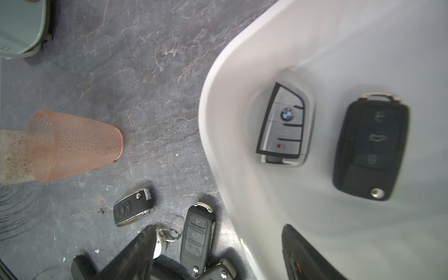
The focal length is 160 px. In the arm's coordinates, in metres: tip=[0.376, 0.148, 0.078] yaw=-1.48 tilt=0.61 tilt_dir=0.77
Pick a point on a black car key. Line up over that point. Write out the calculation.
Black car key: pixel (370, 145)
Going straight down, the gripper lands at: (248, 193)
Error right in the picture ≈ 0.090 m
Error up in the picture ≈ 0.047 m
Picture right, in the arm's axes = (cos(yaw), sin(yaw)) = (cos(-1.48), sin(-1.48)) = (0.091, -0.996)
Picture up, in the arm's axes = (-sin(yaw), cos(yaw)) = (0.996, 0.091)
Move = error right × picture right + error up × picture up = 0.090 × (0.091, -0.996) + 0.047 × (0.996, 0.091) = (0.055, -0.085) m
New position = tip + move = (0.376, 0.148) + (0.055, -0.085) = (0.431, 0.063) m
Distance to move = √(0.055² + (-0.085)²) = 0.101 m
Lined up before moving (within 0.02 m)? 0.101 ≥ 0.02, so no
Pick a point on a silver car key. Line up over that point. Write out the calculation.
Silver car key: pixel (285, 125)
Going straight down, the gripper lands at: (248, 193)
Error right in the picture ≈ 0.035 m
Error up in the picture ≈ 0.061 m
Picture right, in the arm's axes = (cos(yaw), sin(yaw)) = (cos(-1.48), sin(-1.48)) = (0.091, -0.996)
Picture up, in the arm's axes = (-sin(yaw), cos(yaw)) = (0.996, 0.091)
Move = error right × picture right + error up × picture up = 0.035 × (0.091, -0.996) + 0.061 × (0.996, 0.091) = (0.064, -0.029) m
New position = tip + move = (0.376, 0.148) + (0.064, -0.029) = (0.440, 0.119) m
Distance to move = √(0.064² + (-0.029)²) = 0.070 m
Lined up before moving (within 0.02 m)? 0.070 ≥ 0.02, so no
